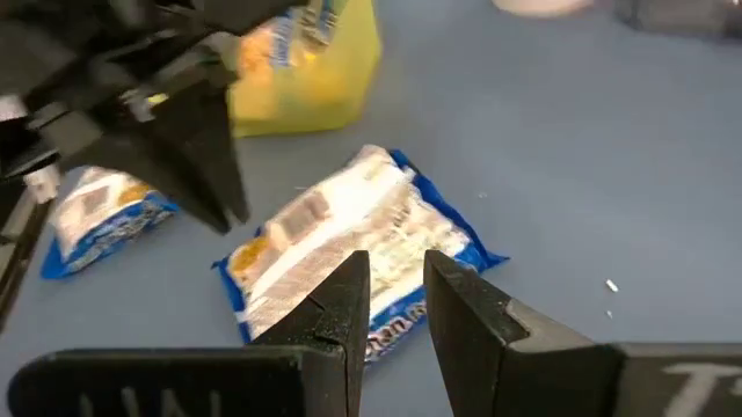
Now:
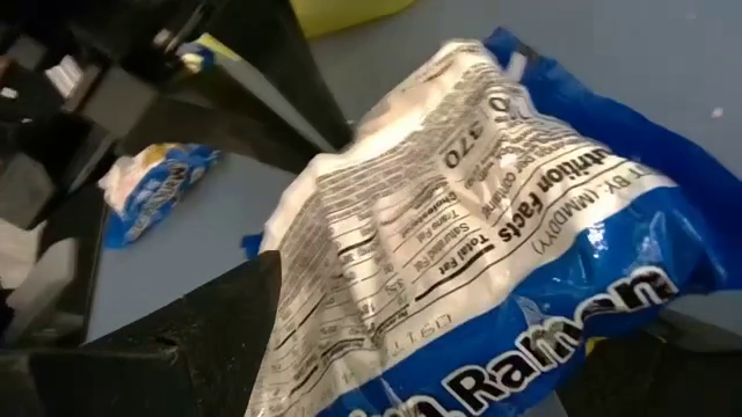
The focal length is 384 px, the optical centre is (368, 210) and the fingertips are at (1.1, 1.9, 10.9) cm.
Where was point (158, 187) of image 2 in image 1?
[125, 223]
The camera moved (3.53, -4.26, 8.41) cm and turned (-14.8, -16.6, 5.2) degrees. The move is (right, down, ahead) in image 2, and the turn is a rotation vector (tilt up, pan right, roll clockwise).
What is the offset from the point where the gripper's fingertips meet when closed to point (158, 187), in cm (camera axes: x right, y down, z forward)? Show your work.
In image 1: (125, 223)
Lens distortion: small
Corrected for the turn = (125, 223) rotated by (14.8, 16.6, -5.2) degrees = (255, 142)
Disparity in x = 255 − 158 = 97 px
Pixels from centre = 255 − 368 = -113 px
Depth = (focal length × move right − pixels from centre × move ahead) / disparity = (384 × 3.53 − (-113) × 8.41) / 97 = (1355.52 − (-950.33)) / 97 = 2305.85 / 97 = 23.8 cm
Right of the camera ≈ -13.2 cm
Down from the camera ≈ -1.5 cm
Offset = (right, down, depth) − fingertips = (-13.2, -1.5, 23.8) − (1.1, 1.9, 10.9) = (-14.3, -3.4, 12.9) cm
If I closed now, would that point be between the fingertips? no
